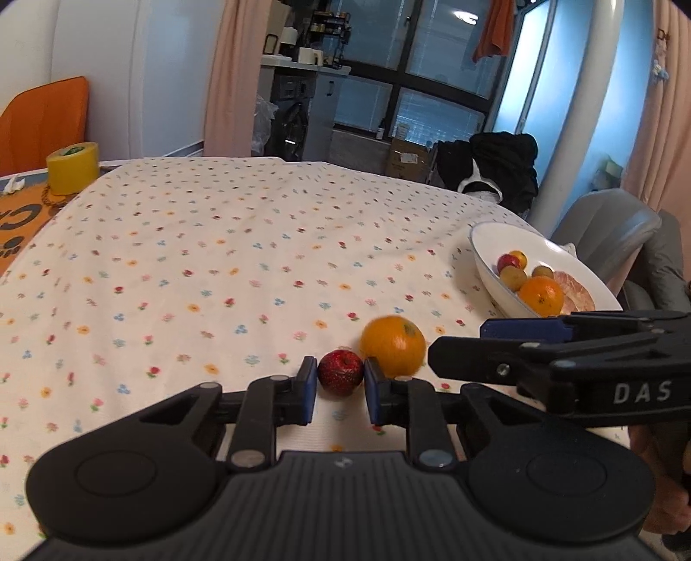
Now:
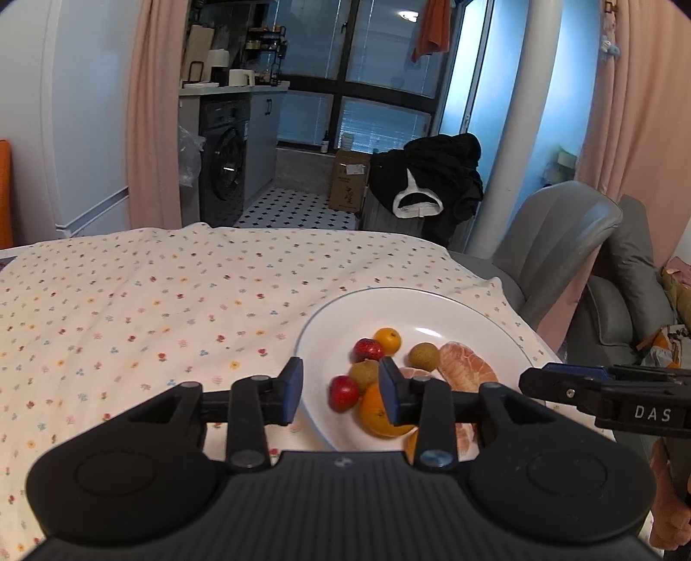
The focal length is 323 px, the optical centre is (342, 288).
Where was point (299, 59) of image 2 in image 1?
[360, 46]
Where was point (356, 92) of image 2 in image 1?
[414, 84]
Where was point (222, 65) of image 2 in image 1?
[290, 43]
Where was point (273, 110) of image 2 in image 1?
[334, 92]
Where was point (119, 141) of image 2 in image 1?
[201, 95]
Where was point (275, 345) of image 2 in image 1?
[439, 250]
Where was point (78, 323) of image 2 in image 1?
[235, 214]
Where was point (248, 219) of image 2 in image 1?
hidden
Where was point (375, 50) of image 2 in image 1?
[436, 46]
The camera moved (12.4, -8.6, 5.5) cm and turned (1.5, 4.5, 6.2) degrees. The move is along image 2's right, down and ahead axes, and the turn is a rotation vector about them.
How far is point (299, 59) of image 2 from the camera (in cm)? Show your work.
Same point in image 1: (360, 46)
Lens distortion: too large to triangulate
Depth by eye ≈ 215.3 cm
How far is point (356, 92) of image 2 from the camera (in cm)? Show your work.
Same point in image 1: (414, 84)
Lens distortion: too large to triangulate
Depth by eye ≈ 223.8 cm
